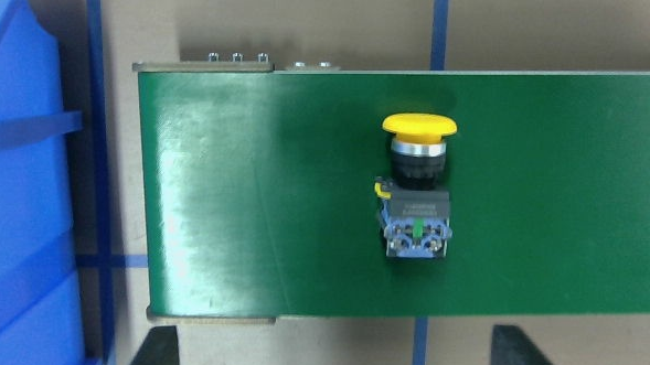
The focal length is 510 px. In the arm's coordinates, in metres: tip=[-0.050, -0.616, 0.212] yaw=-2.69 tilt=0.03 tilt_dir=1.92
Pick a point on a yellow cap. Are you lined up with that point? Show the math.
Yellow cap: at (418, 128)
Where the gripper would land: (321, 211)
Gap right in the picture ≈ 0.056 m
Gap up in the picture ≈ 0.052 m
Picture right, in the arm's axes = (cos(yaw), sin(yaw)) = (cos(-2.69), sin(-2.69)) = (-0.900, -0.436)
Picture up, in the arm's axes = (-sin(yaw), cos(yaw)) = (0.436, -0.900)
Move = gap right · picture right + gap up · picture up = 0.056 · (-0.900, -0.436) + 0.052 · (0.436, -0.900) = (-0.028, -0.071) m
New position = tip + move = (-0.050, -0.616) + (-0.028, -0.071) = (-0.078, -0.687) m
Length of the move = √((-0.028)² + (-0.071)²) = 0.076 m
Lined up (within 0.02 m)? 0.076 ≥ 0.02, so no
